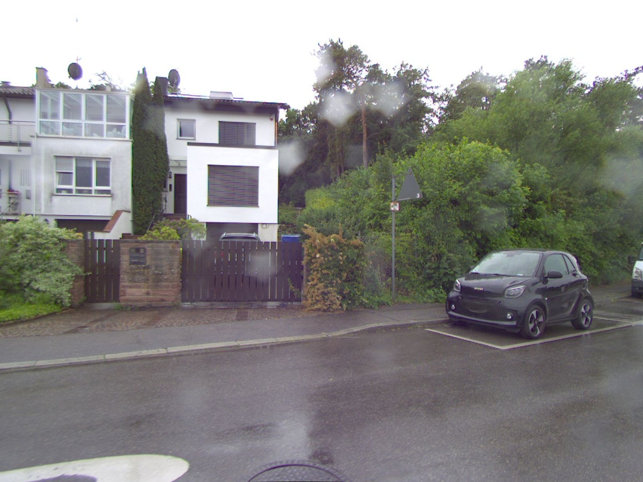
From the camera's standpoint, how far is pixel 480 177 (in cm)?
1248

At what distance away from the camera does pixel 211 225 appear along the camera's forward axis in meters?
17.9

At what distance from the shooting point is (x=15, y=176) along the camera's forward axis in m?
18.7

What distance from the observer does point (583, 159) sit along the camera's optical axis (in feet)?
60.5

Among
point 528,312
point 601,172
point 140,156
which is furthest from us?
point 601,172

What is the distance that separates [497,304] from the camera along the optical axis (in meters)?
7.33

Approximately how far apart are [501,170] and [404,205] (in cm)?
347

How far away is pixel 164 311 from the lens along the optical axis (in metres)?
8.67

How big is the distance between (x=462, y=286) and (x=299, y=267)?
3720 millimetres

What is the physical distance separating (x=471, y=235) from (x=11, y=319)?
11.2 m

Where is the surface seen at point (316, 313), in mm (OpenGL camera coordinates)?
(-99, -1456, -8294)

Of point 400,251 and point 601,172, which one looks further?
point 601,172

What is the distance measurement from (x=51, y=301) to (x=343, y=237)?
6190 millimetres

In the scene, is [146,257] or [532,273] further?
[146,257]

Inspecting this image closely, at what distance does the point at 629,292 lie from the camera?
47.4 ft

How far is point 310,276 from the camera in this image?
866cm

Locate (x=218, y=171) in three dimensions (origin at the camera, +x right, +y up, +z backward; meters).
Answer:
(-4.63, 2.99, -17.66)

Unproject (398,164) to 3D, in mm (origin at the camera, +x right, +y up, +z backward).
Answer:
(2798, 2647, -14524)

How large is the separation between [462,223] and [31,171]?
1701 cm

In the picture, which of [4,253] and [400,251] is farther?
[400,251]

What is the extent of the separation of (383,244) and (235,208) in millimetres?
9308

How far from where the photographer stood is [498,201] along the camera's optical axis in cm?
1220

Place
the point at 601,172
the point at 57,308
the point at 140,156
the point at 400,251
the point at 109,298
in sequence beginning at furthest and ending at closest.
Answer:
the point at 601,172 → the point at 140,156 → the point at 400,251 → the point at 109,298 → the point at 57,308
